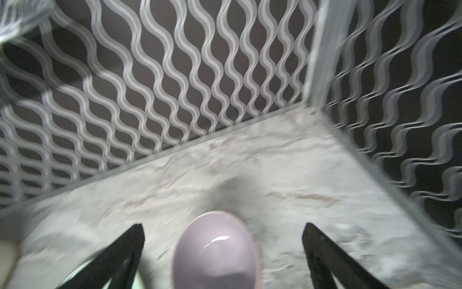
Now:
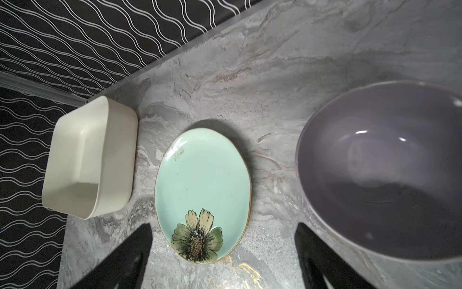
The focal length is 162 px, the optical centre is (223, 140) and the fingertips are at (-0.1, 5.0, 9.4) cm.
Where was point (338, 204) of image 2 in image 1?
out of view
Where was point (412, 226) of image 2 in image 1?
out of view
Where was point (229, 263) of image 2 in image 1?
out of view
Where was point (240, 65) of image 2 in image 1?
[148, 193]
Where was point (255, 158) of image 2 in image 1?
[154, 279]
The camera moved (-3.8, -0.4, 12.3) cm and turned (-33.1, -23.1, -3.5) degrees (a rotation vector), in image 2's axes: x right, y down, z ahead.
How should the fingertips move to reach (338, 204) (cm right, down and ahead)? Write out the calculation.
Match in image 1: out of view, so can't triangulate
Depth by eye ~ 16.2 cm
Right of the camera ~ 11.6 cm
Down from the camera ~ 6.0 cm
From the fingertips = (right, down, depth) - fingertips = (11.6, 6.0, 16.2) - (-0.1, 5.0, 9.4) = (11.7, 1.0, 6.8) cm
Would the fingertips close on that exact spot? no
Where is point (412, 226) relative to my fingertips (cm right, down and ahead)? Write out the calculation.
Match in image 1: out of view, so can't triangulate
Depth by eye ~ 12.7 cm
Right of the camera ~ 14.9 cm
Down from the camera ~ 6.3 cm
From the fingertips = (right, down, depth) - fingertips = (14.9, 6.3, 12.7) - (-0.1, 5.0, 9.4) = (15.0, 1.3, 3.3) cm
Would the fingertips close on that exact spot? no
